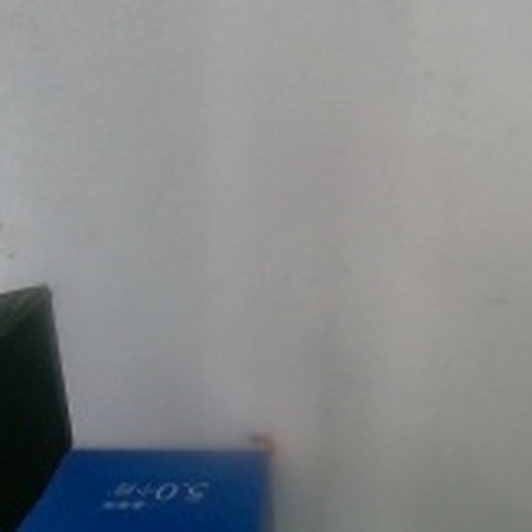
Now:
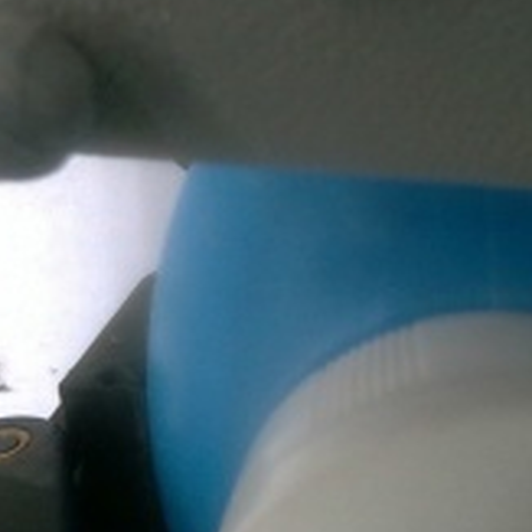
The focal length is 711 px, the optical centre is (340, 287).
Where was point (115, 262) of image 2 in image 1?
[74, 101]
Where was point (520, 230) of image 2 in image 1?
out of view
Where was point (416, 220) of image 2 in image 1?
out of view
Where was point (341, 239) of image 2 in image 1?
out of view
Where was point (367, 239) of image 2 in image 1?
out of view
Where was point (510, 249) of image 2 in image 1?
out of view
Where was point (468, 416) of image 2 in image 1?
out of view
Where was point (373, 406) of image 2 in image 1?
out of view
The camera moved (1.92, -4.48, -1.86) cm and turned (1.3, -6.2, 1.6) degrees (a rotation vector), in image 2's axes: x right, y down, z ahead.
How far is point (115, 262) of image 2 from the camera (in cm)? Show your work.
Same point in image 1: (74, 101)
Lens distortion: small
Corrected for the turn = (74, 101) rotated by (-1.3, 6.2, -1.6) degrees = (155, 130)
Disparity in y = 130 - 262 = -132 px
Pixels from centre = 130 - 287 = -157 px
Depth = (focal length × move down - pixels from centre × move ahead) / disparity = (711 × (-4.48) - (-157) × (-1.86)) / (-132) = (-3185.28 - 292.02) / (-132) = -3477.3 / (-132) = 26.3 cm
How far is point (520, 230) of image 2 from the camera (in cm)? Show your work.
Same point in image 1: out of view, so can't triangulate
Depth ≈ 7.7 cm
